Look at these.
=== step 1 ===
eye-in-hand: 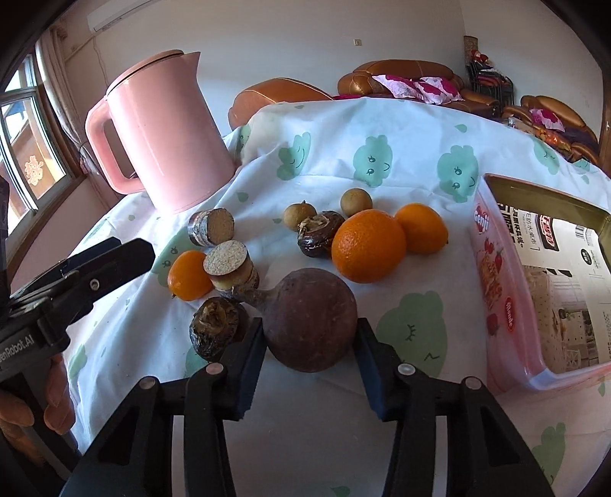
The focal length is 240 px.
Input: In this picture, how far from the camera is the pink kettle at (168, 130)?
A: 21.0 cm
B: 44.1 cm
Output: A
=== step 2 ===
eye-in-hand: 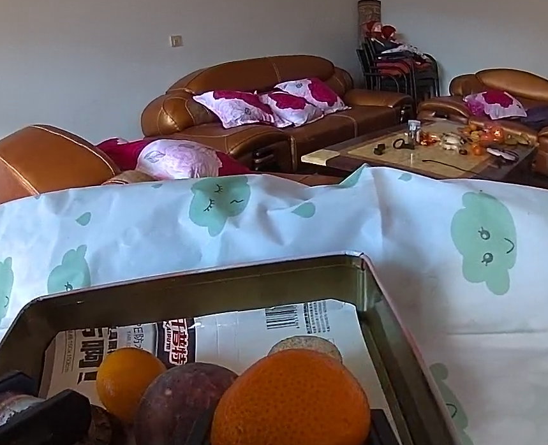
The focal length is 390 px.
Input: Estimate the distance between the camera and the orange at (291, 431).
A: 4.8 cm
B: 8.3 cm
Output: B
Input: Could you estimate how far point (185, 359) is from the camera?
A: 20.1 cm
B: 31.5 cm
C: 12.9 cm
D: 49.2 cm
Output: A
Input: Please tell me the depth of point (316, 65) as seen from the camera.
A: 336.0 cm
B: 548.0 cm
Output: A
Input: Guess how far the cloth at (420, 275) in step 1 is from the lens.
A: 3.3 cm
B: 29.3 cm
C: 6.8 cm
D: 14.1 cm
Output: D
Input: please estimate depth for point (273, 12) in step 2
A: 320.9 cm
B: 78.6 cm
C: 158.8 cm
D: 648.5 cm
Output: A
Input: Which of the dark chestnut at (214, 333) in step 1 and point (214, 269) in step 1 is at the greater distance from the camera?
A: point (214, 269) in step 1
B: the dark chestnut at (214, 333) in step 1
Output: A
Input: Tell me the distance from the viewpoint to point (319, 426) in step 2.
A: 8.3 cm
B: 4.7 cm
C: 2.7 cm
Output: A
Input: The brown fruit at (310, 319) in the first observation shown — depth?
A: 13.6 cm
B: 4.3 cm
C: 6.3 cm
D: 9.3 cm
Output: D
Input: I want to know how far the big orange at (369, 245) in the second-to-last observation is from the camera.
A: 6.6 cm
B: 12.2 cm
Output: B
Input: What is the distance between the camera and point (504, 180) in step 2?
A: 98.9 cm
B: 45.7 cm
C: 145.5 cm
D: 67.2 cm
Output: C
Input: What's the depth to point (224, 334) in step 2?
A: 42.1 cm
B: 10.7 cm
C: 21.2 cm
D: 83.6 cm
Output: C
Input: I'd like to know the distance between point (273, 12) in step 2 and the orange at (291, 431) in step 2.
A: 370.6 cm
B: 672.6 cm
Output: A
